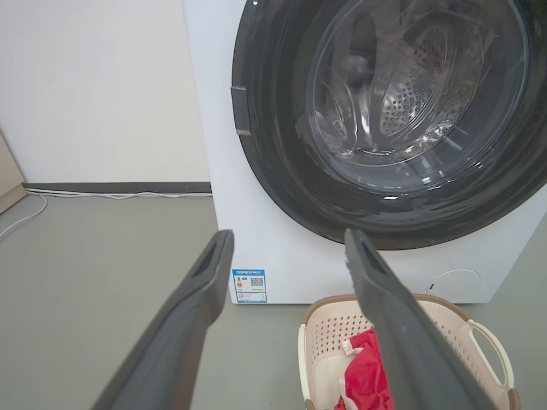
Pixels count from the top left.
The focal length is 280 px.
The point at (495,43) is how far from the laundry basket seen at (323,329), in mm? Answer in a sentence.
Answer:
The actual distance between the laundry basket seen at (323,329) and the point at (495,43) is close to 524 millimetres.
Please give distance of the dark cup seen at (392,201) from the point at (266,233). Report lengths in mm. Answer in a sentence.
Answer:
There isn't a dark cup in this view.
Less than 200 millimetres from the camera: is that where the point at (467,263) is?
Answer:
Nope.
